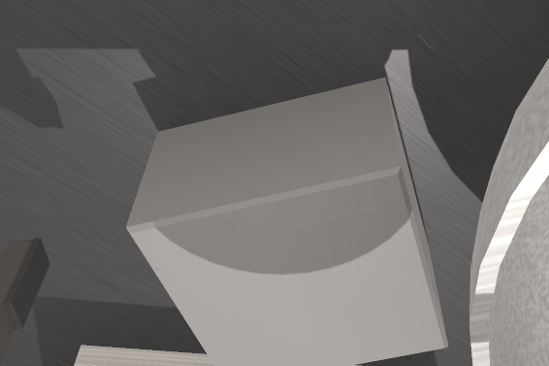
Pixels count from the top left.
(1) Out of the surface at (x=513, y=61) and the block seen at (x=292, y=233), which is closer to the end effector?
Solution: the block seen at (x=292, y=233)
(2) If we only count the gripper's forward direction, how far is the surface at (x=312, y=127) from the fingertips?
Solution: about 1.7cm
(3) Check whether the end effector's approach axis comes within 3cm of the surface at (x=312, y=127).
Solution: yep
